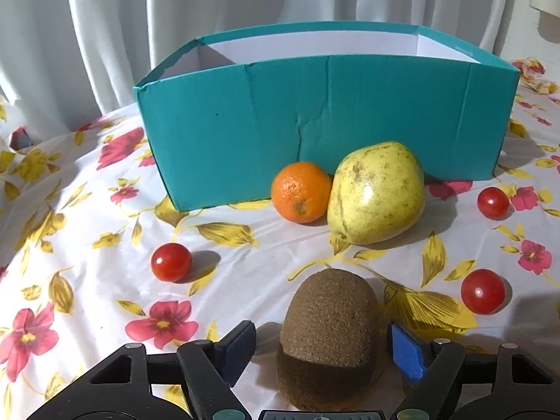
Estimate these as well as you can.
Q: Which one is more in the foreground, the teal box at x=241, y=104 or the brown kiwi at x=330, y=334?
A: brown kiwi
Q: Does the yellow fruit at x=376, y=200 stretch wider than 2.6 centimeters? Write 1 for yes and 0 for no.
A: 1
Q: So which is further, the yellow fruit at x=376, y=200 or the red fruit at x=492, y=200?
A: red fruit
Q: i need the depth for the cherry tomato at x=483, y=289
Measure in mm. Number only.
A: 159
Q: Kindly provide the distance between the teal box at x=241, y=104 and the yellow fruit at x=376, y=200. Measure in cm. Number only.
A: 10.3
